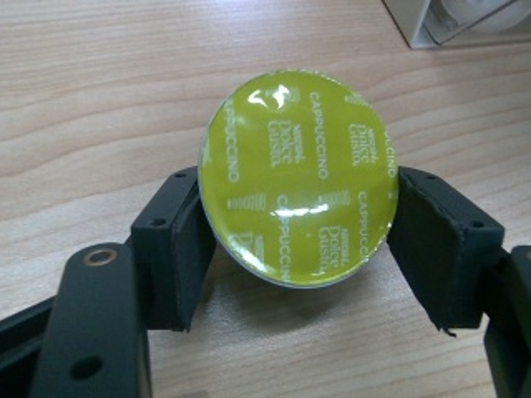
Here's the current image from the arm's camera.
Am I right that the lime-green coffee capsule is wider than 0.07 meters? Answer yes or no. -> no
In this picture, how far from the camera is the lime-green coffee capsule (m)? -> 0.079
